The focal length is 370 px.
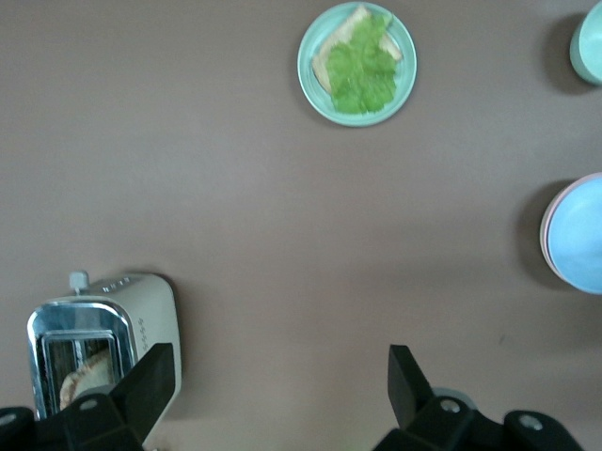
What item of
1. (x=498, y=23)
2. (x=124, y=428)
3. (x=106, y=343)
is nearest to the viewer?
(x=124, y=428)

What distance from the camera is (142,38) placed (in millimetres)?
631

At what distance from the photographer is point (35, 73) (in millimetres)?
640

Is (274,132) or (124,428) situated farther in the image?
(274,132)

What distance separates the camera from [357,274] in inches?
26.12

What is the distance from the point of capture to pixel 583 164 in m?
0.634

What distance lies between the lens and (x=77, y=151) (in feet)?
2.143

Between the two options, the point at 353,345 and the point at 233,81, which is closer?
the point at 233,81

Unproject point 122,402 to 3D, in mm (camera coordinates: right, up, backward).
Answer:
(-57, -55, -114)

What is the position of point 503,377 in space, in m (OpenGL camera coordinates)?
(0.374, -0.277, -0.677)

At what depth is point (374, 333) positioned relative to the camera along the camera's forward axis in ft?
2.210

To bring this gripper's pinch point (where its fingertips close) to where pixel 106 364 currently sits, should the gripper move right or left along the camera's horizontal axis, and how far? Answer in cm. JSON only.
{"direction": "left", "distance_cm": 27.6}

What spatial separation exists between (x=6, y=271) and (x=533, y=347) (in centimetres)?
99.4

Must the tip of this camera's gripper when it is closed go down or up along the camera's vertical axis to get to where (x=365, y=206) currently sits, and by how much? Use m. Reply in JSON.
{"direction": "up", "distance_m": 0.104}

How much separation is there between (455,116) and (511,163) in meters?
0.129

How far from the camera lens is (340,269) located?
0.663m

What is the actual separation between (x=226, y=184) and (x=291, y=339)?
0.309 meters

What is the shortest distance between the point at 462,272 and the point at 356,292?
0.194m

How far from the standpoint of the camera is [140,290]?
1.905 feet

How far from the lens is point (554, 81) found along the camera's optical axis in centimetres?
62.1

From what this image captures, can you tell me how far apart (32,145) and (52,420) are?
719 millimetres

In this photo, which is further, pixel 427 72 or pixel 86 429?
pixel 427 72

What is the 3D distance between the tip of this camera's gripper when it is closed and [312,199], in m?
0.502

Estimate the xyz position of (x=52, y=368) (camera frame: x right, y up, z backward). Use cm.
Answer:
(-36.3, -20.1, -52.1)

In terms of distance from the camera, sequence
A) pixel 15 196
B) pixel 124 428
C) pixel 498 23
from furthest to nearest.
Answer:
pixel 15 196
pixel 498 23
pixel 124 428

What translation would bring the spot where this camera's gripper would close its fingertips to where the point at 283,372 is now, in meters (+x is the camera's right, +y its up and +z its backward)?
(-0.028, -0.208, -0.521)

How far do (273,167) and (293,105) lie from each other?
0.114 m
